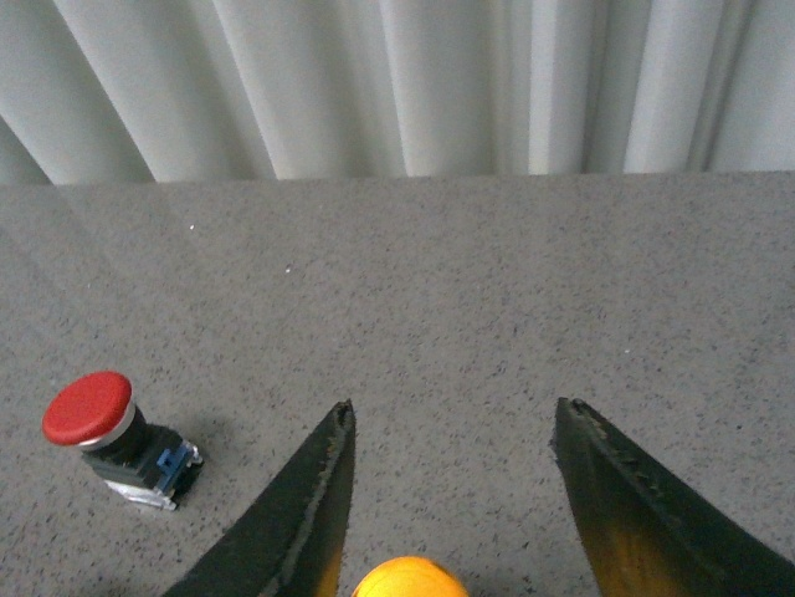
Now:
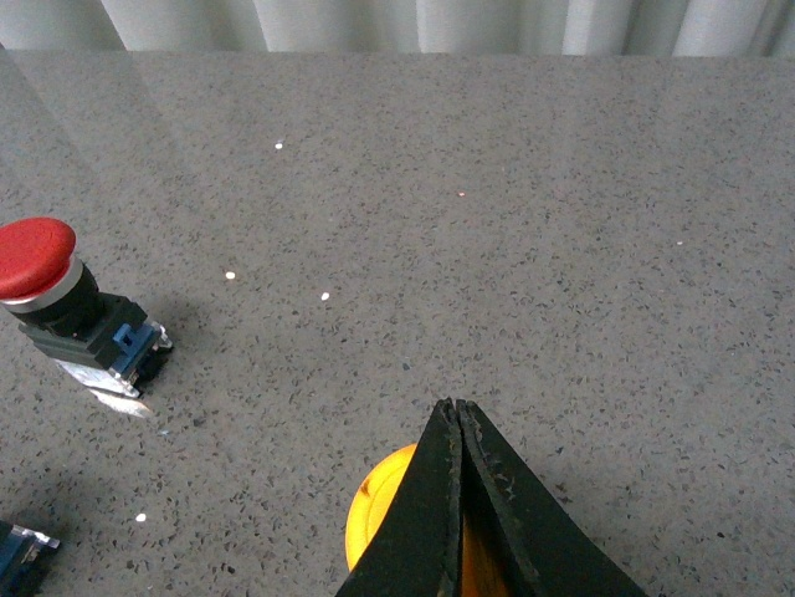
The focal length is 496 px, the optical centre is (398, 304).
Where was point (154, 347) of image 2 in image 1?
[188, 464]
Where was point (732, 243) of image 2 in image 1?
[670, 349]
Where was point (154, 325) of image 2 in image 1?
[188, 446]
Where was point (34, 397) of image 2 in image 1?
[87, 512]
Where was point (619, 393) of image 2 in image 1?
hidden
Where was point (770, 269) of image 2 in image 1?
[702, 372]
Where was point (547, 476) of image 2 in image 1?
[515, 570]
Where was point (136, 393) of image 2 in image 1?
[173, 506]
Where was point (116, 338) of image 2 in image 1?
[159, 462]
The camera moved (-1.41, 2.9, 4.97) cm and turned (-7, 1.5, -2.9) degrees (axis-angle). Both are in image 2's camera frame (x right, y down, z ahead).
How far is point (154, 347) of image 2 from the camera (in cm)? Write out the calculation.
In image 1: (188, 464)
Lens distortion: small
Corrected for the turn = (188, 464) rotated by (7, -1.5, 2.9) degrees = (173, 390)
Shift in y = 390 − 347 = 43 px
Pixels from centre = 390 − 304 = 86 px
Depth = (focal length × move down − pixels from centre × move ahead) ÷ shift = (496 × 2.9 − 86 × 4.97) ÷ 43 = (1438.4 − 427.42) ÷ 43 = 1010.98 ÷ 43 = 23.5 cm
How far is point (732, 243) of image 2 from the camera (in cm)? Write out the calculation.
In image 1: (670, 349)
Lens distortion: small
Corrected for the turn = (670, 349) rotated by (7, -1.5, 2.9) degrees = (651, 301)
Shift in x = 651 − 732 = -81 px
Pixels from centre = 651 − 398 = 253 px
Depth = (focal length × move right − pixels from centre × move ahead) ÷ shift = (496 × (-1.41) − 253 × 4.97) ÷ (-81) = (-699.36 − 1257.41) ÷ (-81) = -1956.77 ÷ (-81) = 24.2 cm
